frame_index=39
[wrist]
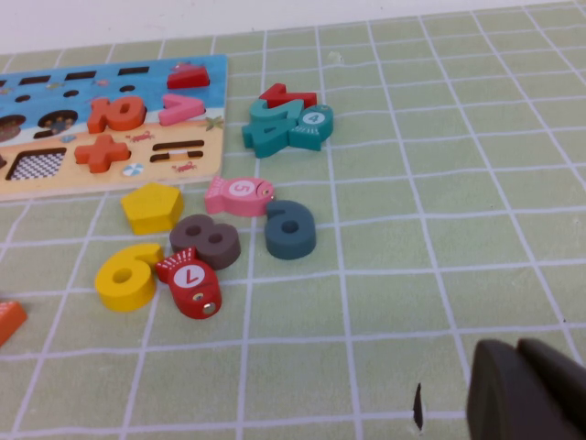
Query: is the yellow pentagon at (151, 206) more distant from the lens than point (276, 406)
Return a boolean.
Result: true
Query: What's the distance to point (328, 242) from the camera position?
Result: 11.8 inches
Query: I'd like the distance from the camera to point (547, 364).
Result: 3.9 inches
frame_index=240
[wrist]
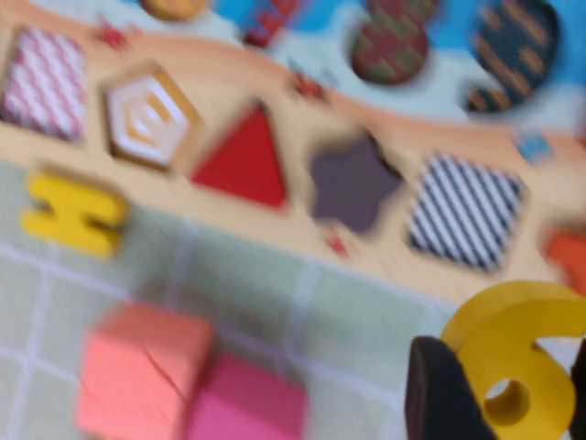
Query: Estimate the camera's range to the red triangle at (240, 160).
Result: 7.8 inches
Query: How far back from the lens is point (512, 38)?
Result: 7.3 inches
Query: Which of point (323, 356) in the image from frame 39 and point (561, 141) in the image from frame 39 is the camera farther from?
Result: point (561, 141) in the image from frame 39
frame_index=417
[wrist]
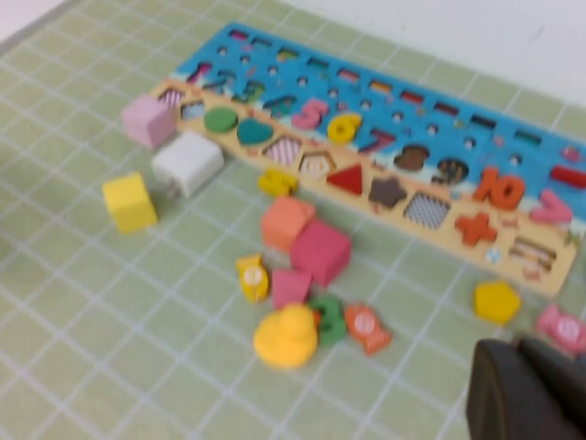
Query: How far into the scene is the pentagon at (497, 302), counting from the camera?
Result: 16.8 inches
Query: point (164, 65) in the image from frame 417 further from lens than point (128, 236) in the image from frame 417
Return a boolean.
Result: true
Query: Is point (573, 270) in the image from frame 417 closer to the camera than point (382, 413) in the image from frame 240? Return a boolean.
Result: false
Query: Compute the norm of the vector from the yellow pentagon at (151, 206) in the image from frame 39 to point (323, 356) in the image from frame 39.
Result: 5.3 inches
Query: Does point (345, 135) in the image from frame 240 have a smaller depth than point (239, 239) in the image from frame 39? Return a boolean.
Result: true
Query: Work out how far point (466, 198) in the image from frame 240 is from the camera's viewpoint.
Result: 7.9 inches
